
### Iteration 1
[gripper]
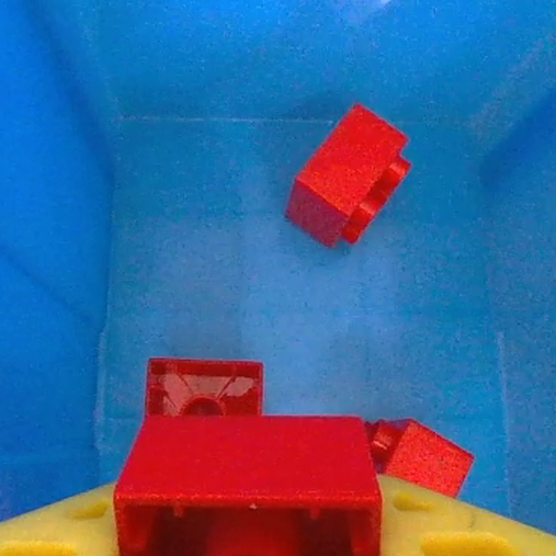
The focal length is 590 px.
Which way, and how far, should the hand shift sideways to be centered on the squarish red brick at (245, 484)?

0.1 cm to the left


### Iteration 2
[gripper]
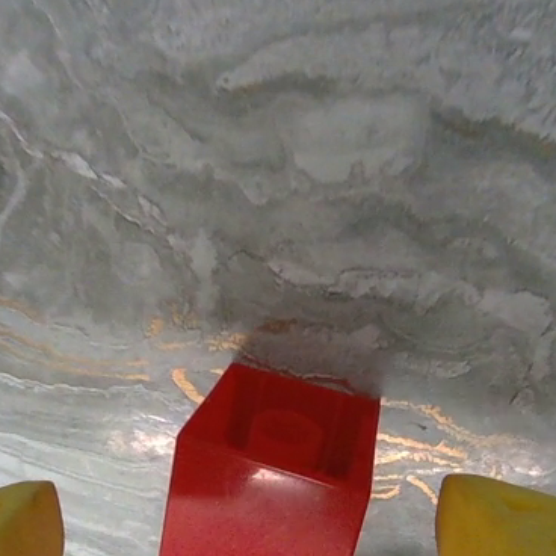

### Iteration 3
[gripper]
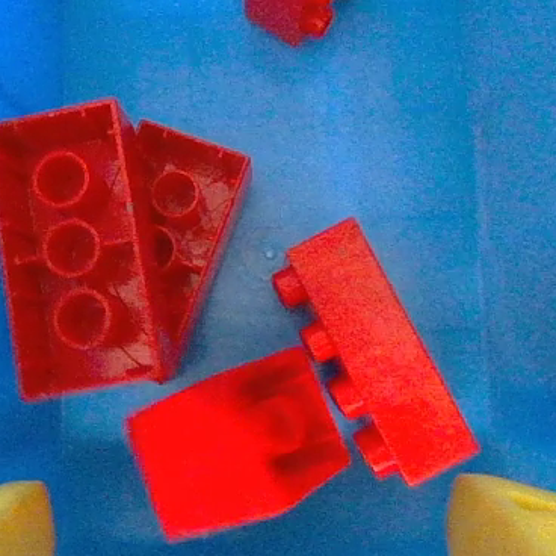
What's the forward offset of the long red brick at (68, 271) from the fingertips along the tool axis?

5.4 cm


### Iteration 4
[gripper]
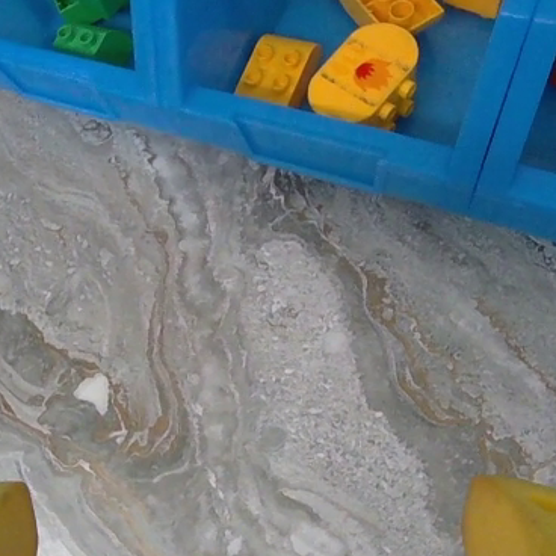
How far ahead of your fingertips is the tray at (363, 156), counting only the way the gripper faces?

19.1 cm


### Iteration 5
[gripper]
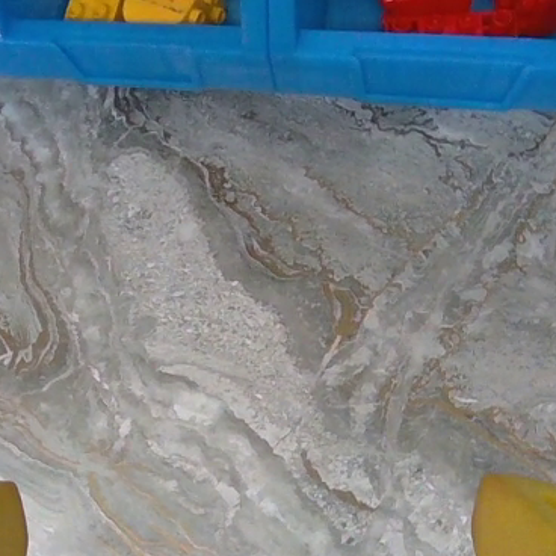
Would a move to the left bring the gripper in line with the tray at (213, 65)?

Yes

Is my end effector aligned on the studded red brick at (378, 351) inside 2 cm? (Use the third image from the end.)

No

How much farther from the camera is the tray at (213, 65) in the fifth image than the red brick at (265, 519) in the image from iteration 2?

19.4 cm

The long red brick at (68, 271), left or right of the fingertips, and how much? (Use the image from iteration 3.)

4.1 cm to the left

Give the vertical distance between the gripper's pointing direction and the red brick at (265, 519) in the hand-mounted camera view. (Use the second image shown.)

0.2 cm down

